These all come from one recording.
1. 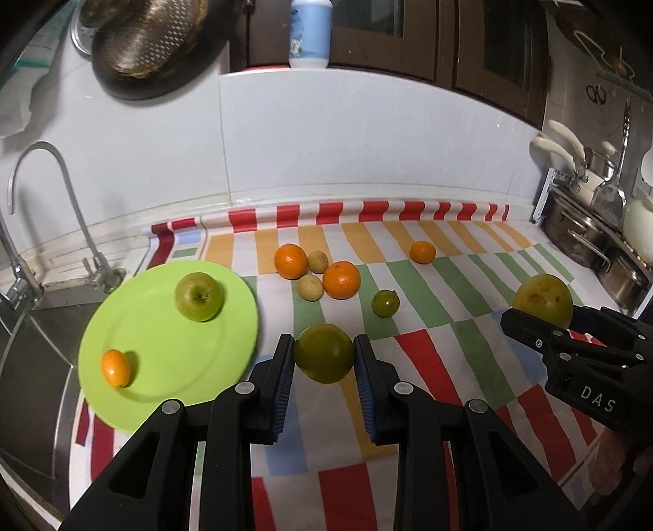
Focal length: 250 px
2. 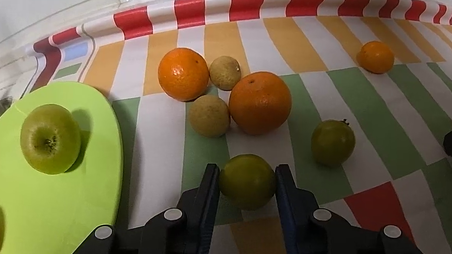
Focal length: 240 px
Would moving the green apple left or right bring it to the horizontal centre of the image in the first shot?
right
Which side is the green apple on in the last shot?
left
